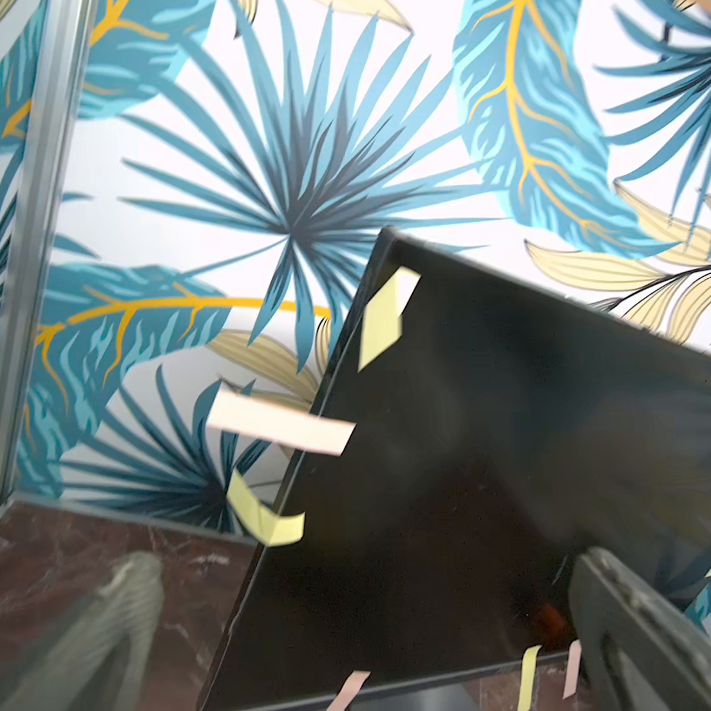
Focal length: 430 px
Gripper pointing at the yellow sticky note near 380,317 with under 0.026 meters of offset from its axis? Return JSON. Answer: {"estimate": true}
Q: how far are the fingertips from the pink sticky note near 355,680 in m? Return JSON. Answer: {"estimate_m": 0.346}
What is the depth value of the yellow sticky note near 380,317 in m? Return JSON. Answer: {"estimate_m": 0.221}
